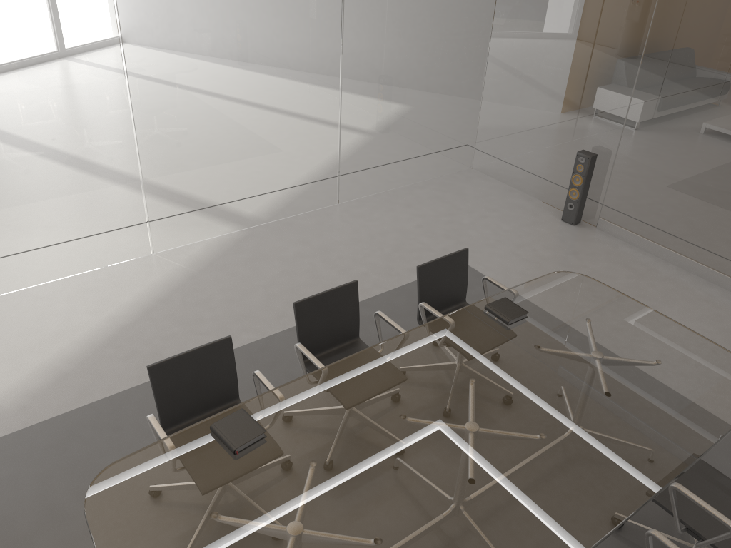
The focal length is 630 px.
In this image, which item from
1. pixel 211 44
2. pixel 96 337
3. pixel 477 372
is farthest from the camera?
pixel 211 44

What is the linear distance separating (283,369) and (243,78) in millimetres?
2438

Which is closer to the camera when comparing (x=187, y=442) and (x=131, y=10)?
(x=187, y=442)

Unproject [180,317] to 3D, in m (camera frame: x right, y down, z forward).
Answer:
(-1.33, 0.32, 4.56)

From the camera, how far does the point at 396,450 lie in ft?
8.62

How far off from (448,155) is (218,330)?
11.8 feet

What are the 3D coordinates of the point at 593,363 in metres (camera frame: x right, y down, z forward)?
(1.15, 0.45, 3.18)

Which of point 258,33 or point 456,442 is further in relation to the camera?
point 258,33

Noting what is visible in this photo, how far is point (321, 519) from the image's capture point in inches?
91.6

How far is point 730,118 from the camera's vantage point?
15.9 ft

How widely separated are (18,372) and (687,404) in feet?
12.5

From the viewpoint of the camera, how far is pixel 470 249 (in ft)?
18.5

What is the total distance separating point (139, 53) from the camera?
451cm

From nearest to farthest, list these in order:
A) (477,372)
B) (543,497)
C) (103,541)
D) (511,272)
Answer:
(103,541), (543,497), (477,372), (511,272)

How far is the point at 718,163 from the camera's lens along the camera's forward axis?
5.01 m

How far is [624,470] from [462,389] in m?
0.76

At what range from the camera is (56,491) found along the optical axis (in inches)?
127

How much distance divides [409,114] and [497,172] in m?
1.28

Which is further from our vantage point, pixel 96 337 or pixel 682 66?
pixel 682 66

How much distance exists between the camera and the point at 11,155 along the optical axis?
4.31 m

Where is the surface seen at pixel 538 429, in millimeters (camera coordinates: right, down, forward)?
(757, 682, 2767)

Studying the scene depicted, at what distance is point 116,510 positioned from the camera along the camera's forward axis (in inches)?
91.3

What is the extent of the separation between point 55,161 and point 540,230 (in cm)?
416
